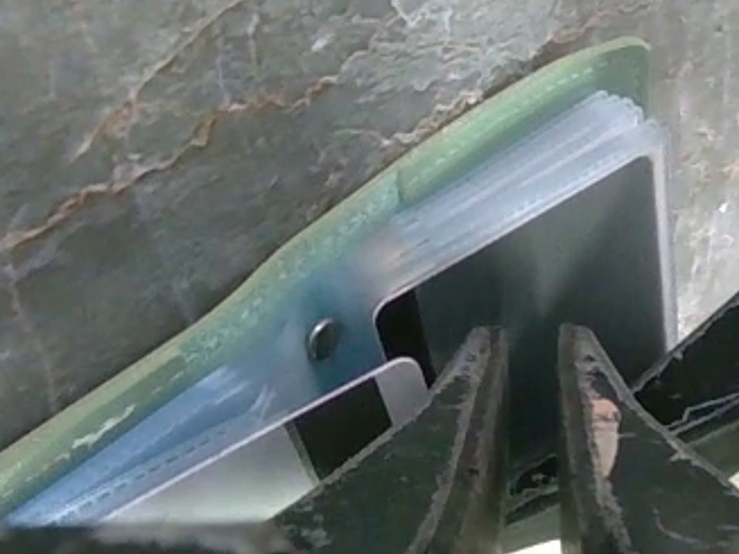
Q1. Which one is farther, camera-wise: pixel (688, 270) or pixel (68, 446)?
A1. Pixel (688, 270)

Q2. Which one is farther, camera-wise: pixel (577, 308) or pixel (688, 518)?
A2. Pixel (577, 308)

Q3. Which one is farther, camera-wise: pixel (645, 26) or pixel (281, 347)?
A3. Pixel (645, 26)

Q4. I'd like to know the distance between pixel (281, 347) and pixel (577, 308). No need to be exact.
A4. About 6 cm

